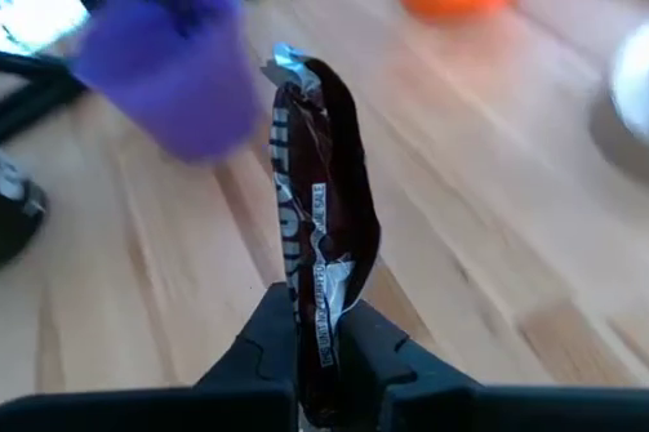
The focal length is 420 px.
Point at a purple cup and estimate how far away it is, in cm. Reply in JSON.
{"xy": [173, 78], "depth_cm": 31.1}
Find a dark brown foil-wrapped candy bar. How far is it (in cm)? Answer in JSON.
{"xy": [330, 230], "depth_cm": 8.5}
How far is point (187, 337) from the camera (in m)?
0.327
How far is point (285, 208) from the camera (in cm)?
8.5
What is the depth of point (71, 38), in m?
0.604
